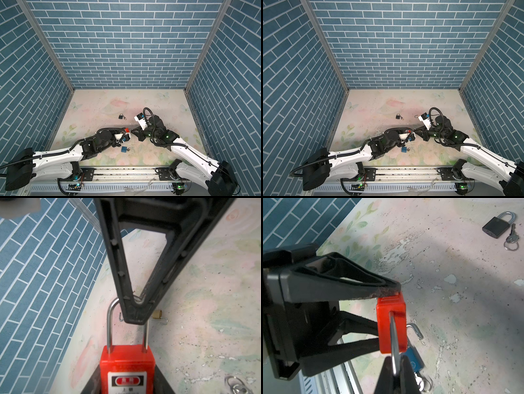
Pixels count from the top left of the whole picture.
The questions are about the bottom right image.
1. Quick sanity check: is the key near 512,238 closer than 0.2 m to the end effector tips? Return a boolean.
False
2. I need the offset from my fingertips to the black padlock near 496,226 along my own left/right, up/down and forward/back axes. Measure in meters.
0.182 m to the right / 0.028 m up / 0.223 m forward
